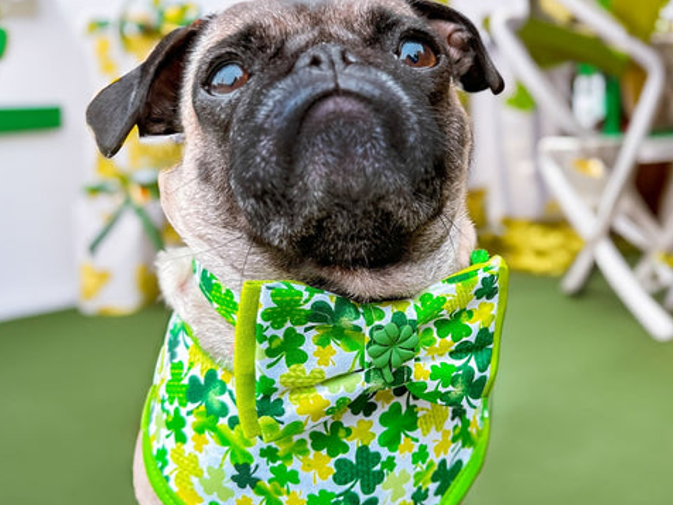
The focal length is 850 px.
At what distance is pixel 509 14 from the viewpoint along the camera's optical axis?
9.57 ft

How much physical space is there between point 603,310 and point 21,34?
2225 mm

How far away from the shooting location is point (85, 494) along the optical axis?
5.69 feet

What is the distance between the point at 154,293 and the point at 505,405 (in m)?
1.57

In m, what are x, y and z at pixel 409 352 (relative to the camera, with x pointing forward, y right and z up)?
(0.79, 0.07, -0.09)

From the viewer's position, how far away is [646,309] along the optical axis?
2.56m

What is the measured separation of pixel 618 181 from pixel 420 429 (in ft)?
6.53

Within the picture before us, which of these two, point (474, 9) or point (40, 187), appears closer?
point (40, 187)

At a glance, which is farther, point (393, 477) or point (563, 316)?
point (563, 316)

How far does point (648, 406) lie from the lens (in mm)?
2002

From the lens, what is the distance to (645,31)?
7.91 ft

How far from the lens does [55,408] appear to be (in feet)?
7.35

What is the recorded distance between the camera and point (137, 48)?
2907mm

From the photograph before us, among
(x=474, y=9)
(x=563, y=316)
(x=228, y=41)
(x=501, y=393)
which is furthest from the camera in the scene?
(x=474, y=9)

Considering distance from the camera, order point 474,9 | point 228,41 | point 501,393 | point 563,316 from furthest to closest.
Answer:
point 474,9
point 563,316
point 501,393
point 228,41

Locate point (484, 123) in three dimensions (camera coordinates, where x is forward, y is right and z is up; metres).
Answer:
(4.27, 0.75, 0.65)

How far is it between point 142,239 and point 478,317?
244cm

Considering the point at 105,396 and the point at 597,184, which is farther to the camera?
the point at 597,184

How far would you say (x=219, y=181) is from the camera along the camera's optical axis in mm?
841

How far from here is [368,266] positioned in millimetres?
825

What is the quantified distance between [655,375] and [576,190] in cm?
104

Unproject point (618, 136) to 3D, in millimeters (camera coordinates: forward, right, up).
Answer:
(2862, 969, 399)

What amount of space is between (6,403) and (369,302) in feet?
5.69
